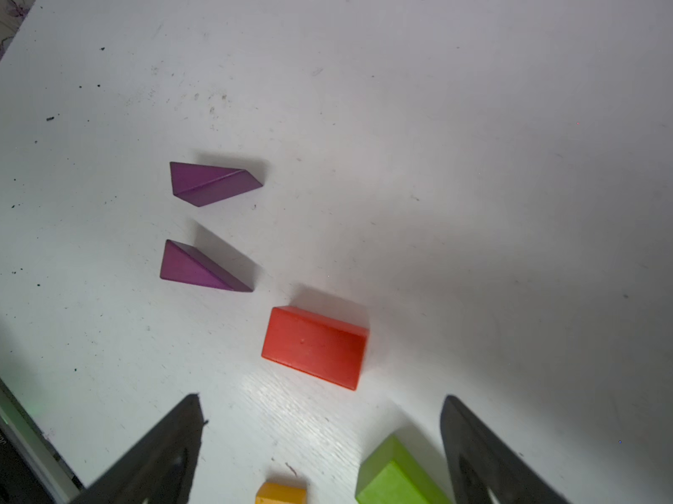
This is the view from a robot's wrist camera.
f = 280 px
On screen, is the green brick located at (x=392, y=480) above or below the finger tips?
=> below
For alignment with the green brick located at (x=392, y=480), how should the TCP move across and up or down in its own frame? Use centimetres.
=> 3.9cm right and 7.5cm down
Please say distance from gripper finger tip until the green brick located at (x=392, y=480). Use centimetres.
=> 8.6cm
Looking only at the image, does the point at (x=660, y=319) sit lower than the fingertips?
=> no
